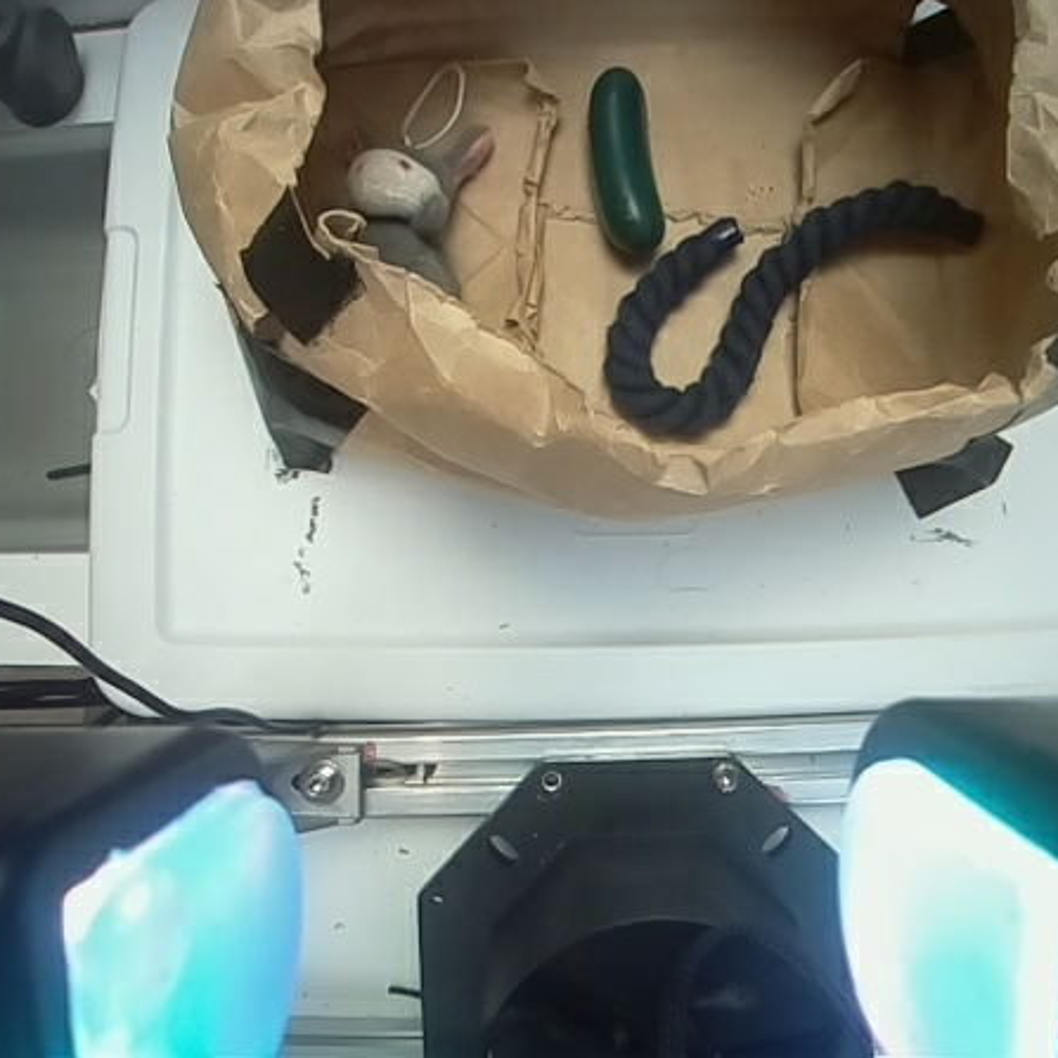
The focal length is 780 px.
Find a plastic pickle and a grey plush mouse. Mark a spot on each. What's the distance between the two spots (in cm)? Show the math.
Plastic pickle: at (626, 155), depth: about 27.9 cm
Grey plush mouse: at (405, 190), depth: about 25.6 cm
Offset across the image: about 7.9 cm
Depth offset = 27.9 - 25.6 = 2.3 cm
Distance = sqrt(offset across the image^2 + depth offset^2) = sqrt(7.9^2 + 2.3^2) = 8.2 cm
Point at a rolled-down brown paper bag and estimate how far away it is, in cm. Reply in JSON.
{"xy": [529, 431], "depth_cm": 16.8}
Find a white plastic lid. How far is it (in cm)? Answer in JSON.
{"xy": [602, 583], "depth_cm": 28.4}
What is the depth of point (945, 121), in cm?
28.3
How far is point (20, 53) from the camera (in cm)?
28.8
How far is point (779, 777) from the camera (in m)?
0.27
